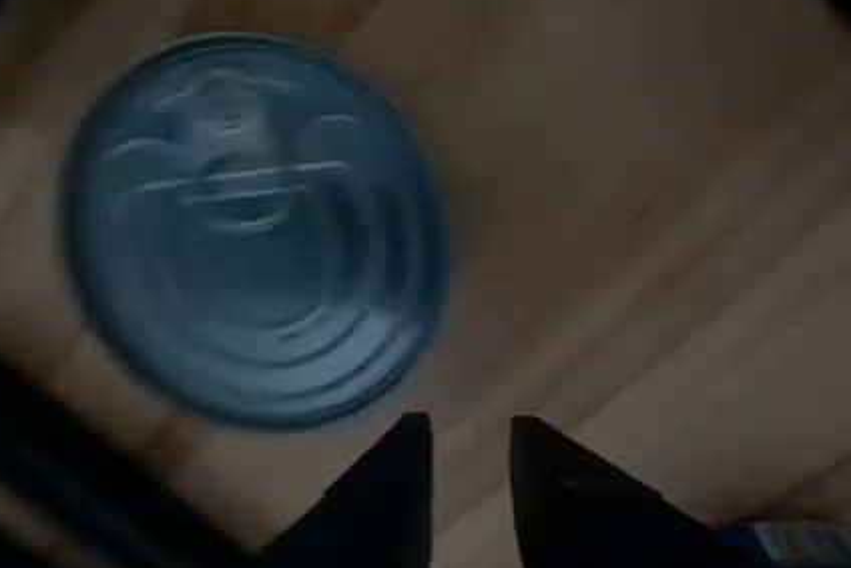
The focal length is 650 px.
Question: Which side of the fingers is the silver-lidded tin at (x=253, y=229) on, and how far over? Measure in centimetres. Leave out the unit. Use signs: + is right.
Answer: -5.2

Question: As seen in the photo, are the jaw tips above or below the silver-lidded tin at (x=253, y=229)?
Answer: Below

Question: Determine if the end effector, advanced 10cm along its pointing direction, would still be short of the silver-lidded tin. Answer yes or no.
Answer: No

